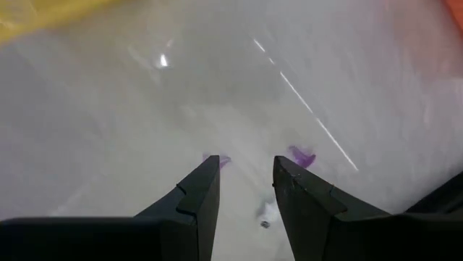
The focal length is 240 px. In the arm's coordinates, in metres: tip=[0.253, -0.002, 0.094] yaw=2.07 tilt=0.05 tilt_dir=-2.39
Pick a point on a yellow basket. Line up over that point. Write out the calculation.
Yellow basket: pixel (27, 15)
Going straight down, the gripper lands at: (243, 116)
Gap right in the picture ≈ -0.152 m
Gap up in the picture ≈ 0.077 m
Picture right, in the arm's axes = (cos(yaw), sin(yaw)) = (cos(2.07), sin(2.07)) = (-0.479, 0.878)
Picture up, in the arm's axes = (-sin(yaw), cos(yaw)) = (-0.878, -0.479)
Move = gap right * picture right + gap up * picture up = -0.152 * (-0.479, 0.878) + 0.077 * (-0.878, -0.479) = (0.005, -0.170) m
Target = tip + move = (0.253, -0.002) + (0.005, -0.170) = (0.258, -0.172) m
Length of the move = sqrt(0.005^2 + (-0.170)^2) = 0.170 m
Lined up to begin with (within 0.02 m)? 0.170 >= 0.02, so no
